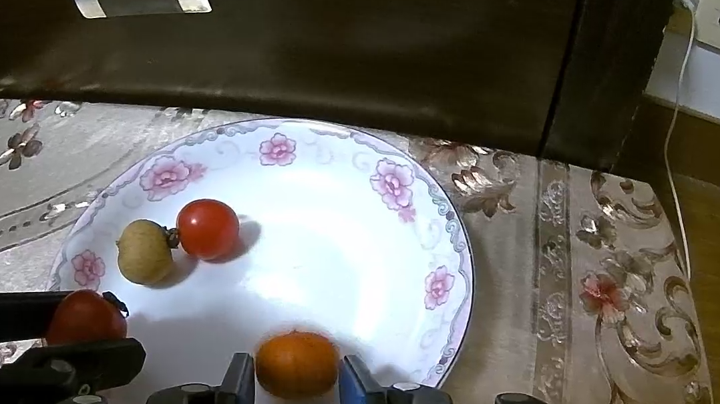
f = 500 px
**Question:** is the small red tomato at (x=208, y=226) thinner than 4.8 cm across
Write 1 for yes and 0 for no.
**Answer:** 1

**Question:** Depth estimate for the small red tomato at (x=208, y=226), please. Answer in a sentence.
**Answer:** The small red tomato at (x=208, y=226) sits 22.0 cm from the camera.

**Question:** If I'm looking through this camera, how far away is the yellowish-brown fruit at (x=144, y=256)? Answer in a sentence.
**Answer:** The yellowish-brown fruit at (x=144, y=256) sits 21.4 cm from the camera.

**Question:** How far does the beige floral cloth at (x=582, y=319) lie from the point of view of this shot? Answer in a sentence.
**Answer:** In this image, the depth of the beige floral cloth at (x=582, y=319) is roughly 19.5 cm.

